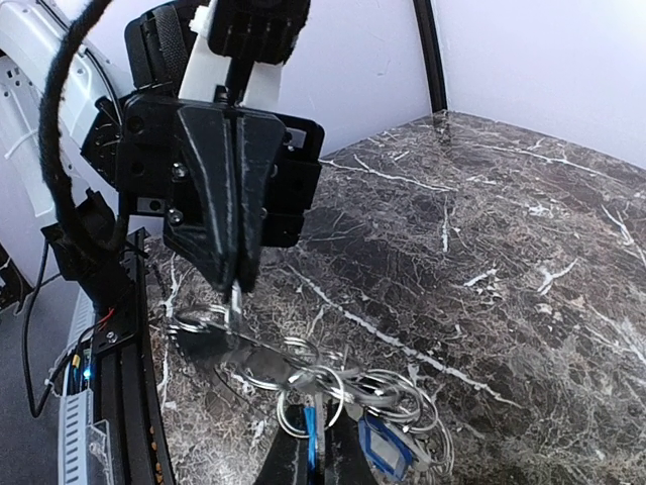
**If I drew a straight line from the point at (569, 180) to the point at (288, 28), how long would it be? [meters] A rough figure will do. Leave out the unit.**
0.46

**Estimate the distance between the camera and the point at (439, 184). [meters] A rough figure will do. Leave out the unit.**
0.46

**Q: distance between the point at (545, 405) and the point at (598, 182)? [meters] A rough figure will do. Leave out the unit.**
0.36

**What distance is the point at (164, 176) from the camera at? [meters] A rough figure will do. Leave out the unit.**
0.15

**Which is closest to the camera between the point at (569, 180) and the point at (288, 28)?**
point at (288, 28)

